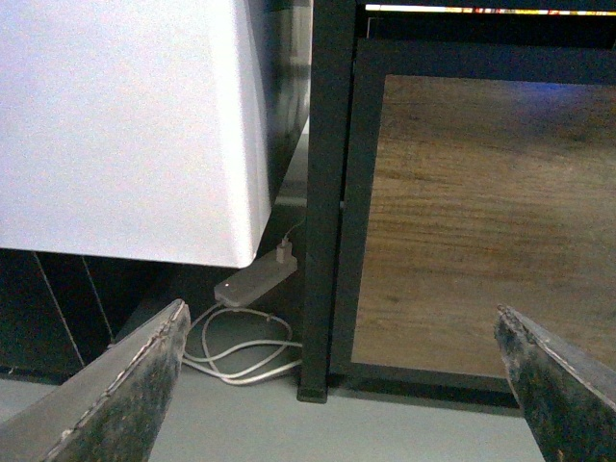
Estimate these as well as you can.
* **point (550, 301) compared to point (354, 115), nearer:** point (354, 115)
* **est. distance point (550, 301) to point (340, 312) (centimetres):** 26.9
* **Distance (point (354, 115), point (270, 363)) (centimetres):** 53.2
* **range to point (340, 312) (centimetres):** 53.6
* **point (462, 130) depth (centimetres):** 38.1
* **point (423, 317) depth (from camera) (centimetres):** 52.3
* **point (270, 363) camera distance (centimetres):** 74.5
